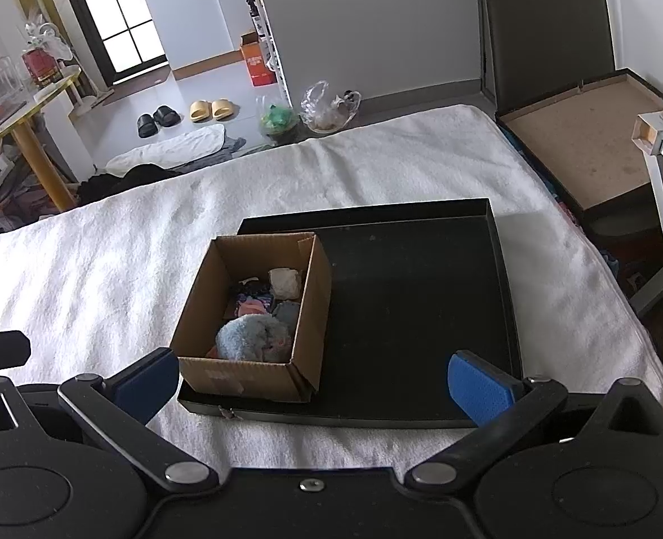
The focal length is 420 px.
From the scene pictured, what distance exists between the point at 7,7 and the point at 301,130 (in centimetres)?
149.3

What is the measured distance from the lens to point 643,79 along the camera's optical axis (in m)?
0.72

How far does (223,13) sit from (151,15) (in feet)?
1.57

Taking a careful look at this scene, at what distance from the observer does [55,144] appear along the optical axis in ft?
4.96

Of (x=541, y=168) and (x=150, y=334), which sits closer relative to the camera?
(x=150, y=334)

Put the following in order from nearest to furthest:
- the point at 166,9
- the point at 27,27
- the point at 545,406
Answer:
the point at 545,406
the point at 27,27
the point at 166,9

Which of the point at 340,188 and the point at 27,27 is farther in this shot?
the point at 27,27

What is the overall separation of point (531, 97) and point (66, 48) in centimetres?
129.9

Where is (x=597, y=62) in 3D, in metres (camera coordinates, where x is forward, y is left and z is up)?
(0.786, -0.662, 0.495)

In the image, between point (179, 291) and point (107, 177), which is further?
point (107, 177)

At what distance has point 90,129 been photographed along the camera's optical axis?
7.646ft

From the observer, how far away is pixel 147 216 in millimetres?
790

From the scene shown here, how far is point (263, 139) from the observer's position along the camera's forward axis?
67.53 inches

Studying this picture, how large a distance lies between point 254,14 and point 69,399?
1950 mm

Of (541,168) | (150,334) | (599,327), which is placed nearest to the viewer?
(599,327)

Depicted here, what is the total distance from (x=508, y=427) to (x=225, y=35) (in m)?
2.85

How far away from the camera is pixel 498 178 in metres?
0.65

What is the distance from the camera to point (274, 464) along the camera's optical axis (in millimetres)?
427

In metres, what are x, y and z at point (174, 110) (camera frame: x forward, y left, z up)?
(2.163, 0.897, 0.910)

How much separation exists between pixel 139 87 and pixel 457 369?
317.2cm

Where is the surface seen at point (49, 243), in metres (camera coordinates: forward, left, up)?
(0.802, 0.642, 0.053)

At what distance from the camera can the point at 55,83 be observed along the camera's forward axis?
96.0cm

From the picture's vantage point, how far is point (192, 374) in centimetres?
43.2
